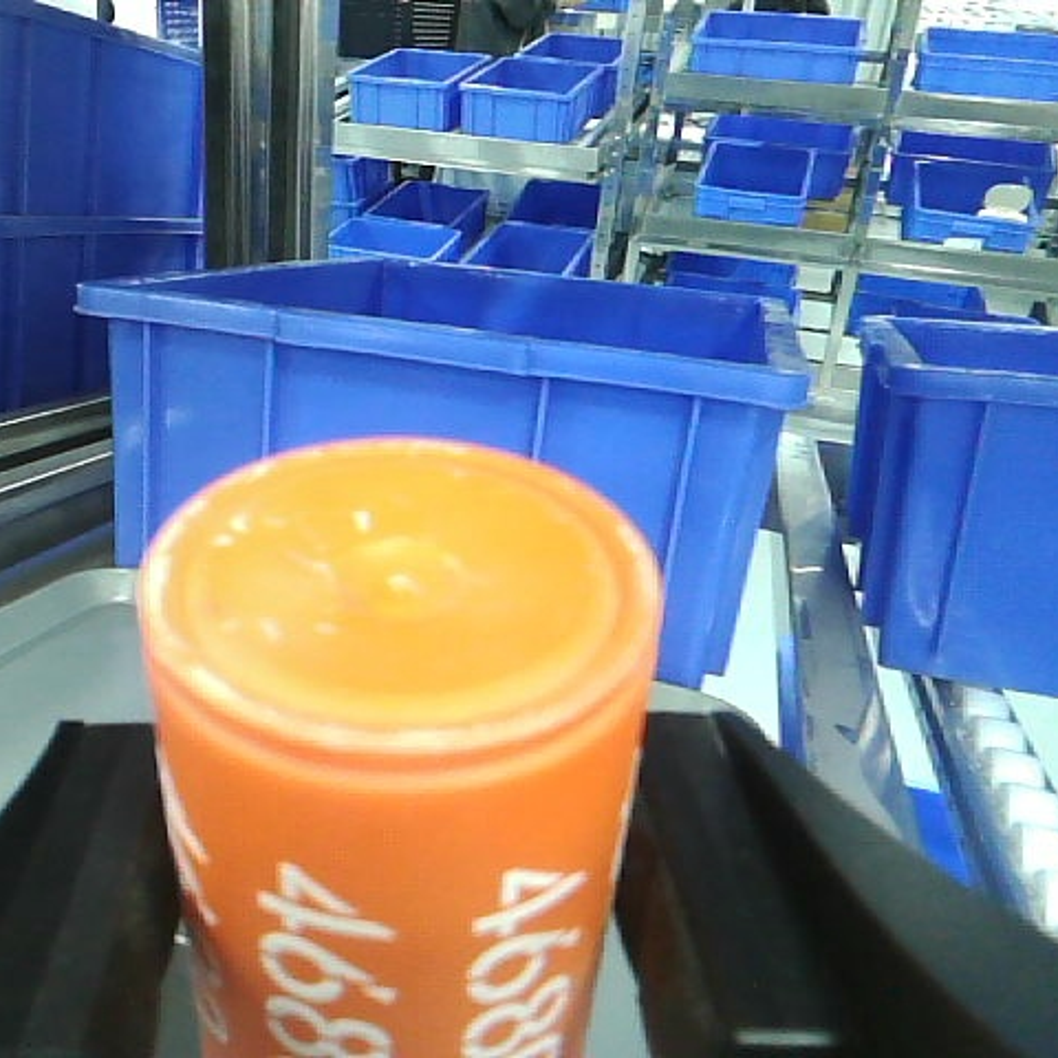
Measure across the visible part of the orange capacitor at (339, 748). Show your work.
True size ~ 4.0 cm
Opposite edges: (157, 748), (640, 748)
Size in pixels = 640 - 157 = 483 px
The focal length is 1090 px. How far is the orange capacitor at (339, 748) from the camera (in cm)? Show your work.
Distance from the camera = focal length * true size / size in pixels = 1090 * 4.0 / 483 = 9.0 cm
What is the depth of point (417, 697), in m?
0.08
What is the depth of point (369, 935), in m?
0.09
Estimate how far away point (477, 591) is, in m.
0.09
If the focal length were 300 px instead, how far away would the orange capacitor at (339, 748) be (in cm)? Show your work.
Distance from the camera = focal length * true size / size in pixels = 300 * 4.0 / 483 = 2.5 cm
